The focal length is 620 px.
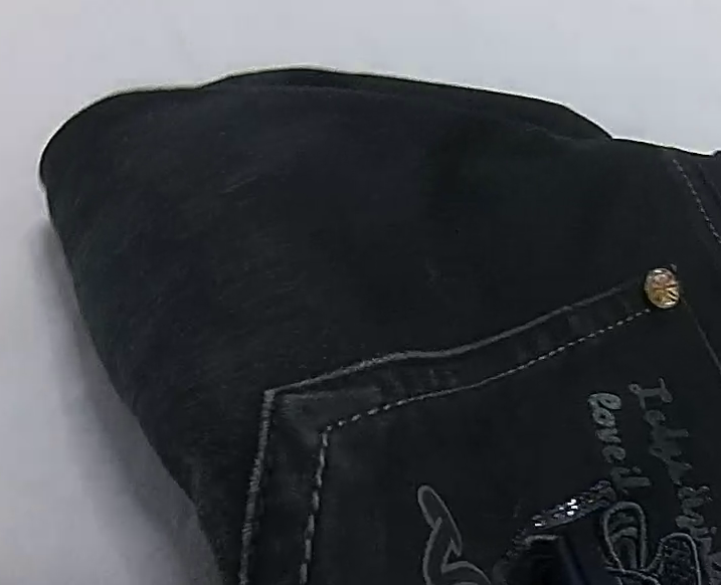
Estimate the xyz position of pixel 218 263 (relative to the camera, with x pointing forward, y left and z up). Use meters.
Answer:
(0.115, 0.027, 0.006)

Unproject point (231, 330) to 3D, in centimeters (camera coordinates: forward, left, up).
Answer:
(10.9, 2.3, -0.6)

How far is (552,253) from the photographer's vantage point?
0.144 meters

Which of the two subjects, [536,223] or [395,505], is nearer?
[395,505]

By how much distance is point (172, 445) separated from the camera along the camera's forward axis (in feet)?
0.340

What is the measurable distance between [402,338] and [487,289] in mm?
26

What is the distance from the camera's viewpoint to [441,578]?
9.3 centimetres

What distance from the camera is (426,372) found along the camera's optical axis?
114mm

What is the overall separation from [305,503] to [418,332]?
0.137 ft

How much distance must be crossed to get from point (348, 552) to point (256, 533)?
1.5 centimetres

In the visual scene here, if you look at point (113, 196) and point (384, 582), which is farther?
point (113, 196)

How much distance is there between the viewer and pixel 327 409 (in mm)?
102

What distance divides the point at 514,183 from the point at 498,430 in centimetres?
6.5

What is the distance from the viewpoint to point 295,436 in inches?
3.85

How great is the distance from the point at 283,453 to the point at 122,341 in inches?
1.70

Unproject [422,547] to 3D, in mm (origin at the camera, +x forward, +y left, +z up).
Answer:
(95, -10, -41)

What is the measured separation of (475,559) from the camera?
0.098 meters

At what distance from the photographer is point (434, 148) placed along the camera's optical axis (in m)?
0.148

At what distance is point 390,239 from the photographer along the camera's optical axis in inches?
5.13

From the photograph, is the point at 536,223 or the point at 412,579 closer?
the point at 412,579
